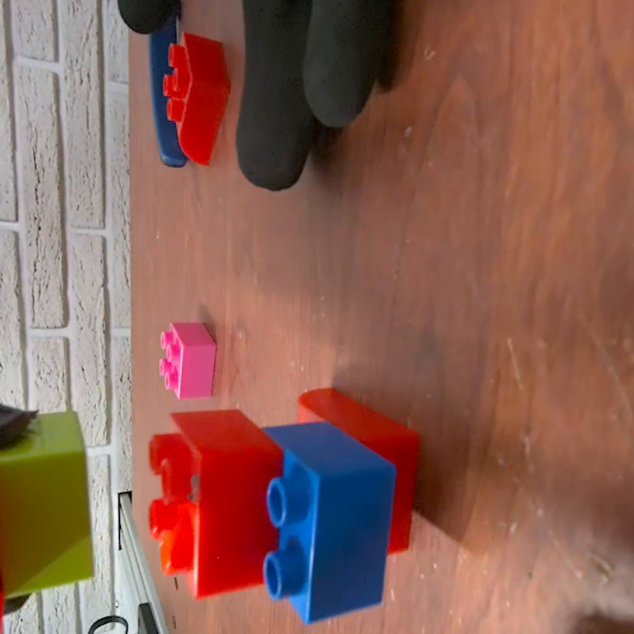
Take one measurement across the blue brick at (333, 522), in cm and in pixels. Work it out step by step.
Physical size ≈ 2.5 cm
Edge pixels: (272, 522), (390, 523)
Apparent size = sqrt((390 - 272)^2 + (523 - 522)^2) = 118 px
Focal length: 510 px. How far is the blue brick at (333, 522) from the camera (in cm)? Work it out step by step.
Depth = focal length * physical size / apparent size = 510 * 2.5 / 118 = 10.8 cm
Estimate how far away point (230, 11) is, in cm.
24.0
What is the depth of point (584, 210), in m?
0.085
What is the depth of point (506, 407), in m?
0.102
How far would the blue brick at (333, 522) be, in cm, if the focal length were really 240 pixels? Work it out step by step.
Depth = focal length * physical size / apparent size = 240 * 2.5 / 118 = 5.1 cm
